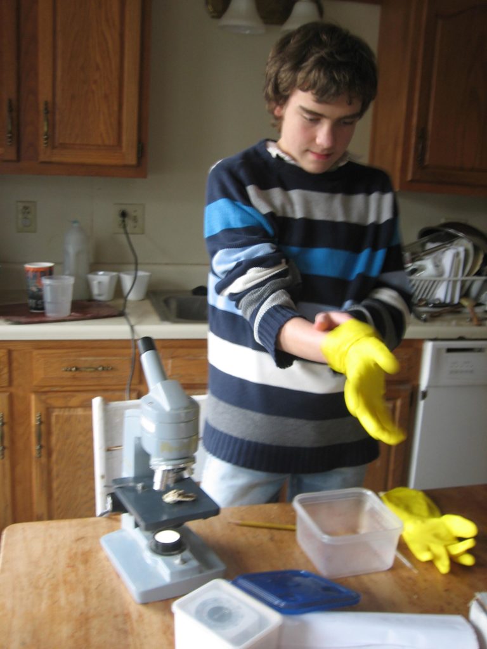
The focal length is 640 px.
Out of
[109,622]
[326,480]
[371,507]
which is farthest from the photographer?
[326,480]

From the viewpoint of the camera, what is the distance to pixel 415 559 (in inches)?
37.0

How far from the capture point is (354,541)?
0.88m

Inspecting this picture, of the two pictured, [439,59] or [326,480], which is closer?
[326,480]

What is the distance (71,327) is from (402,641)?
142cm

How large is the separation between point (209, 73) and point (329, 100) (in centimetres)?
147

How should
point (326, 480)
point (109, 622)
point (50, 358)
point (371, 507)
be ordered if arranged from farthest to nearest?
point (50, 358), point (326, 480), point (371, 507), point (109, 622)

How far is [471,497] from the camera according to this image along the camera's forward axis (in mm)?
1138

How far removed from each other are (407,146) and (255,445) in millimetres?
1559

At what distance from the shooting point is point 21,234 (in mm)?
2361

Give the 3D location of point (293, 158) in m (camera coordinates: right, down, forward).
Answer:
(0.09, -0.30, 1.15)

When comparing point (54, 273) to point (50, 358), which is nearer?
point (50, 358)

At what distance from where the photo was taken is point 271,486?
118cm

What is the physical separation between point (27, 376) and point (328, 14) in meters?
1.72

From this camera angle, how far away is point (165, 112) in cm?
239

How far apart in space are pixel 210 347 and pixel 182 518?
44cm

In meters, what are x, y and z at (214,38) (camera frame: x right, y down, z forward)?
(-0.11, -1.05, 2.37)

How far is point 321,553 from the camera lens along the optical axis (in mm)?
889

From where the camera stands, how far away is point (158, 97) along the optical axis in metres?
2.38

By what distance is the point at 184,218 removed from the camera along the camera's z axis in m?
2.50

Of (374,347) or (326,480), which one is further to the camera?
(326,480)

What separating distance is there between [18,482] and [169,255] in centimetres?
101

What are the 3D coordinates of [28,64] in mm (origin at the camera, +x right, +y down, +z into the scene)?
(-665, -802, 1985)
